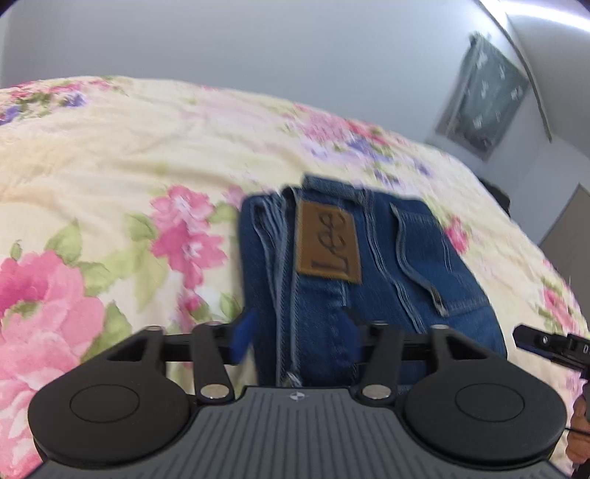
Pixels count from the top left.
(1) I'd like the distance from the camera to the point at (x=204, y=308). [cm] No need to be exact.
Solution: Close to 18 cm.
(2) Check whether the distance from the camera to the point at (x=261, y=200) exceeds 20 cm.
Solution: yes
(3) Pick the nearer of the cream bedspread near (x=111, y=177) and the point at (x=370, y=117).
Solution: Going with the cream bedspread near (x=111, y=177).
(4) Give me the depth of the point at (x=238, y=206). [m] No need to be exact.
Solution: The depth is 0.29 m.
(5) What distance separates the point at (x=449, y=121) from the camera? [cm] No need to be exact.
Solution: 188 cm or so.
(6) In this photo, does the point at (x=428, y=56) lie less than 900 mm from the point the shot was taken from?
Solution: no
